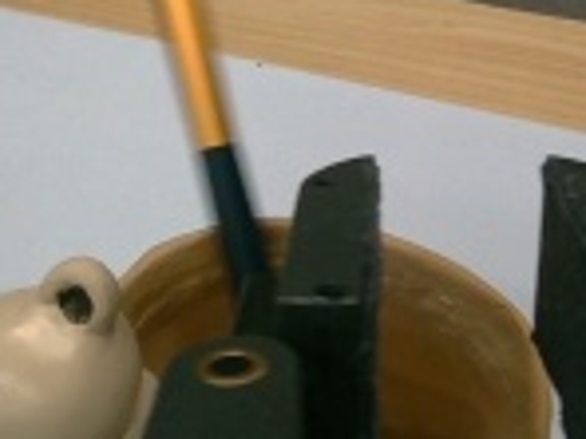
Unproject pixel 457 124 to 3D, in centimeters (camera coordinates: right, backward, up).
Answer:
(5.6, -28.5, 3.2)

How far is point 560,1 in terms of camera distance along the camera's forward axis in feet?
4.72

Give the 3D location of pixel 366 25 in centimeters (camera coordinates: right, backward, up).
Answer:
(3.3, -37.0, 8.4)

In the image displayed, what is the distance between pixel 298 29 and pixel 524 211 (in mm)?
158

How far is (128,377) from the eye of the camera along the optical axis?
115 millimetres

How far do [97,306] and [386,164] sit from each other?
0.580 ft

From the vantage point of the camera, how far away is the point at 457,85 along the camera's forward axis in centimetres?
33.3

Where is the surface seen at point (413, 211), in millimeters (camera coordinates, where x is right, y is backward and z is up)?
(37, -259, 3)

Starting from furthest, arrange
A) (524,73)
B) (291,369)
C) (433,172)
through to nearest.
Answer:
(524,73) → (433,172) → (291,369)

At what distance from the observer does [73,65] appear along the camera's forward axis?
1.099 feet

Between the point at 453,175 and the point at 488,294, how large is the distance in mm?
134

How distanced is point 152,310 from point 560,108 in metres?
0.21

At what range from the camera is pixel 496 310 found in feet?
0.45

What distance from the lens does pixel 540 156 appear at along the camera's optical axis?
0.883 feet

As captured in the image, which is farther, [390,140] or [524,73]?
[524,73]

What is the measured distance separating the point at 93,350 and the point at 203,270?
44mm

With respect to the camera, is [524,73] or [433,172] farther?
[524,73]

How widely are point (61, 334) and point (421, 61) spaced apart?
26.2 centimetres

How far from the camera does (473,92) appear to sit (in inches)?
12.91

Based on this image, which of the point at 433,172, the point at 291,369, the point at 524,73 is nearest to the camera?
the point at 291,369

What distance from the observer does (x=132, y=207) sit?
10.82 inches

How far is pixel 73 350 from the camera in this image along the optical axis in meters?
0.11
